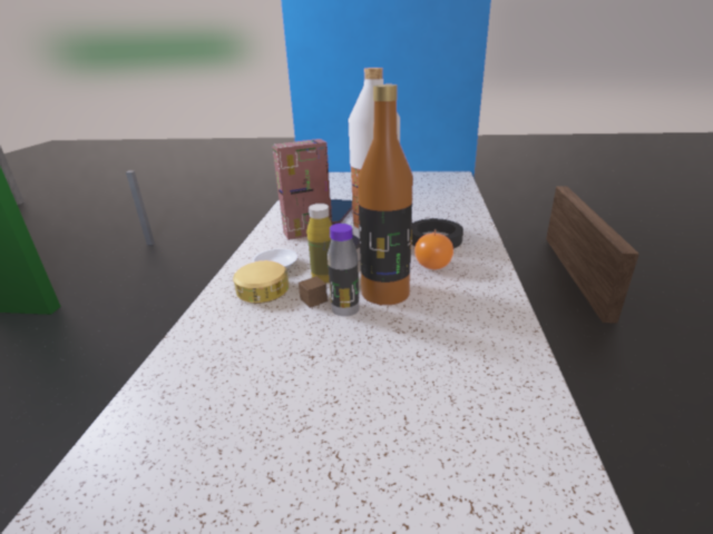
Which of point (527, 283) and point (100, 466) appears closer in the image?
point (100, 466)

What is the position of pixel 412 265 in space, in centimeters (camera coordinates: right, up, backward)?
(9.9, 0.3, -74.4)

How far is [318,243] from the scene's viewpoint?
66.4 centimetres

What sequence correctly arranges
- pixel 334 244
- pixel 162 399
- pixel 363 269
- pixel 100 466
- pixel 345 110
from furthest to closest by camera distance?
pixel 345 110, pixel 363 269, pixel 334 244, pixel 162 399, pixel 100 466

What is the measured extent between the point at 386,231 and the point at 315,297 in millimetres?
148

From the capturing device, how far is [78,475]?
1.300 ft

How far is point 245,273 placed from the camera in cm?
66.5

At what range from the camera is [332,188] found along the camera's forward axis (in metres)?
1.154

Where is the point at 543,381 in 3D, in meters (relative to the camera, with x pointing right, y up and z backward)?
(0.213, -0.131, -0.484)

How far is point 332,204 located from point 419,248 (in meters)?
0.371

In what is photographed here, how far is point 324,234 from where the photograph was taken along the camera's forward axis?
659 millimetres

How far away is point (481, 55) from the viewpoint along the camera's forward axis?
1.107m

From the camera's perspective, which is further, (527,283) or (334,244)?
(527,283)

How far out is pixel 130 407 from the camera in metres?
0.469

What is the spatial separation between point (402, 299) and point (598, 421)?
96.2 cm

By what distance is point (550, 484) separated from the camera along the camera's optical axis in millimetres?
372

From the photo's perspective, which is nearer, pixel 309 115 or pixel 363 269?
pixel 363 269

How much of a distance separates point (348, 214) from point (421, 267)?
297mm

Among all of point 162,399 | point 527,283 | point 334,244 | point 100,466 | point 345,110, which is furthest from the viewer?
point 527,283

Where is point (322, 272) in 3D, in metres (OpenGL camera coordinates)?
(-0.055, -0.008, -0.688)

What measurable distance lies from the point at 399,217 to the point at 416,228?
0.861 ft

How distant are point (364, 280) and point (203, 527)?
0.372 m

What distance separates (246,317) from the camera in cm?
61.8
